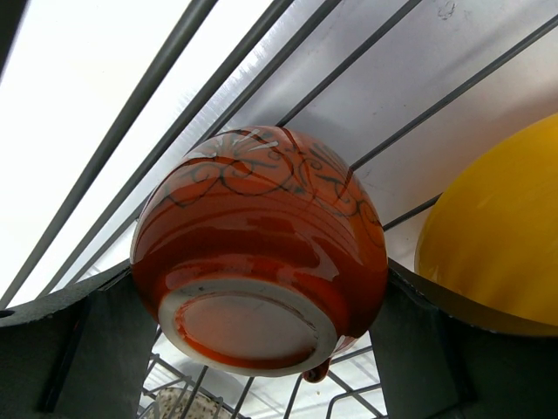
How far does pixel <496, 159> lie from the point of view of this shot? In centimetres, please. Round it. Leave out the unit.

11

Would you say pixel <364, 165> or the small dark red-brown cup near <261, 236> is farther from the camera?

pixel <364, 165>

Tell me if the bowl near <501, 236> is nearer to the camera than 21 centimeters.

yes

So how far away from us is pixel <242, 37> in this picture? In centimetres, please. Round it. Leave out the unit.

13

What is the distance between the camera and pixel <174, 184>? In centimetres, please. Round it. Leave out the unit.

10

